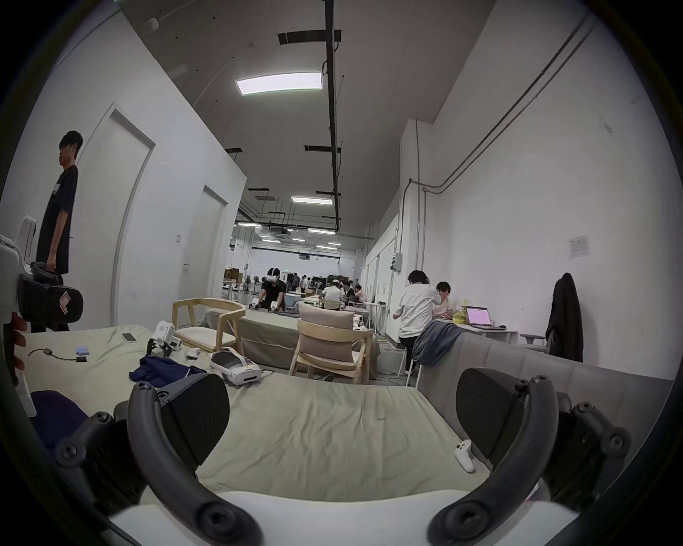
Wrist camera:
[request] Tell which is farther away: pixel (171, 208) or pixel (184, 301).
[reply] Pixel (171, 208).
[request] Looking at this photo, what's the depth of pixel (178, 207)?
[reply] Approx. 208 cm.
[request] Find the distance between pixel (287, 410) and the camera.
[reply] Approx. 63 cm.
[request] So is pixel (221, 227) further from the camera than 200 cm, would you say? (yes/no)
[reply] Yes.
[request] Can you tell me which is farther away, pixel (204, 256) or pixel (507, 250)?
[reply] Pixel (204, 256).
